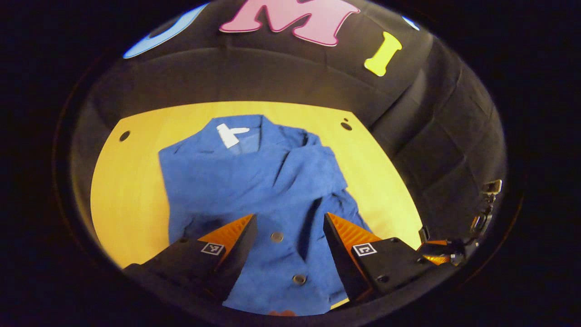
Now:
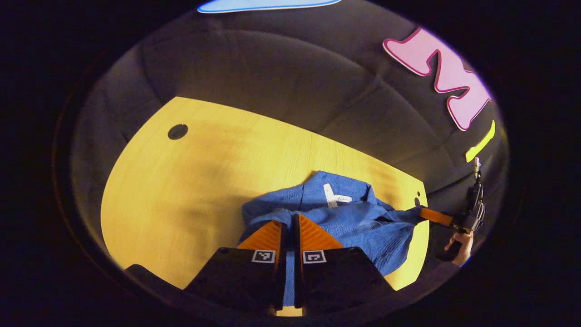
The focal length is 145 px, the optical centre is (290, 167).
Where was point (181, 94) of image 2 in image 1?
[124, 116]
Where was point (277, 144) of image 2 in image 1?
[186, 119]
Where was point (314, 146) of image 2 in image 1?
[214, 111]
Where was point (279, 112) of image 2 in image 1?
[184, 99]
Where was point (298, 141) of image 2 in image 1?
[201, 112]
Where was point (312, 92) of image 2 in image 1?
[195, 77]
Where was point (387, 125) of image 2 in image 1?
[260, 71]
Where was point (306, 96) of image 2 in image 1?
[193, 81]
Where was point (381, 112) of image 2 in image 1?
[248, 65]
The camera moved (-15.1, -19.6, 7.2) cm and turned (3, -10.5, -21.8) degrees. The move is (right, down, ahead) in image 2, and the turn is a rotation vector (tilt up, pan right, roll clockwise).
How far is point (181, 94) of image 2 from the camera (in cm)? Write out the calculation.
Match in image 1: (124, 116)
Lens distortion: too large to triangulate
Estimated depth: about 30.9 cm
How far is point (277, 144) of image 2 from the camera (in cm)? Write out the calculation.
Match in image 1: (186, 119)
Lens distortion: too large to triangulate
Estimated depth: about 35.5 cm
